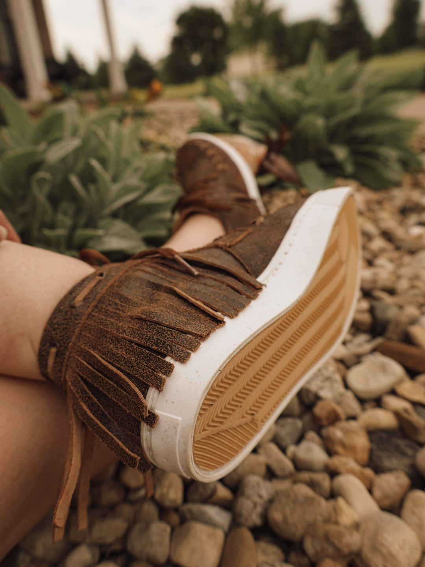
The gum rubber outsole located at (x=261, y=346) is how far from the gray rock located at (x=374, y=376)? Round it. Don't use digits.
seventeen centimetres
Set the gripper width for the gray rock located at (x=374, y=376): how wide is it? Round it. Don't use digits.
four centimetres
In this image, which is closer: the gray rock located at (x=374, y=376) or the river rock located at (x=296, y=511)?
the river rock
